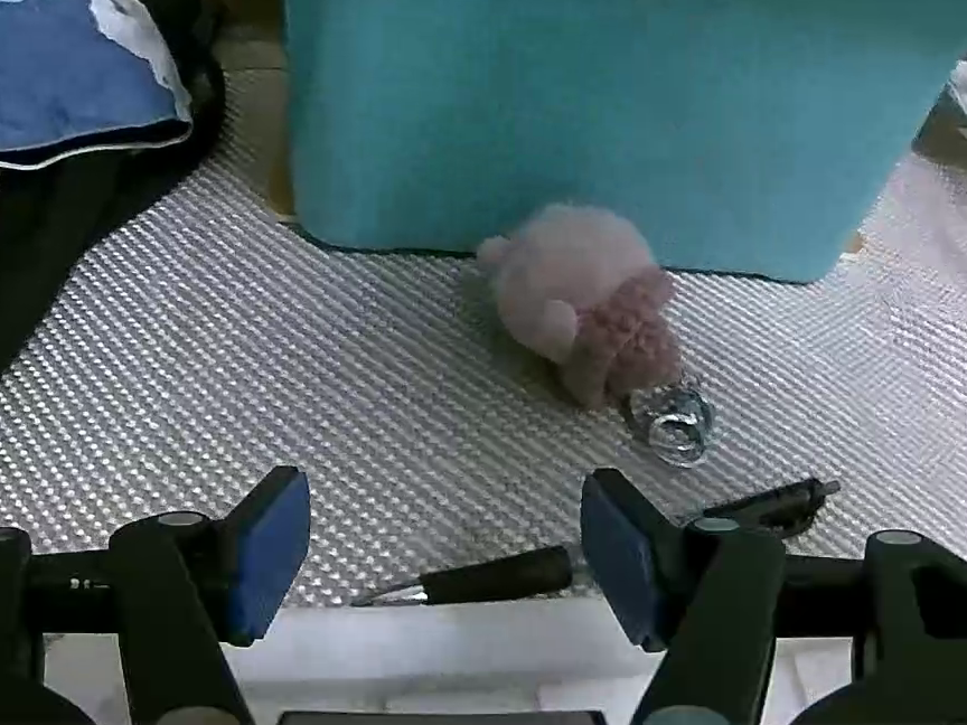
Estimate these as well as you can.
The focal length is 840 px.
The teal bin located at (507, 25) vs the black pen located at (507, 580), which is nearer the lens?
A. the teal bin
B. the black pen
B
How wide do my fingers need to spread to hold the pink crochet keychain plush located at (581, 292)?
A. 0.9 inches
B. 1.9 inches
B
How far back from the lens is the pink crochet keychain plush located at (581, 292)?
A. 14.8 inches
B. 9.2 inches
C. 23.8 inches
B
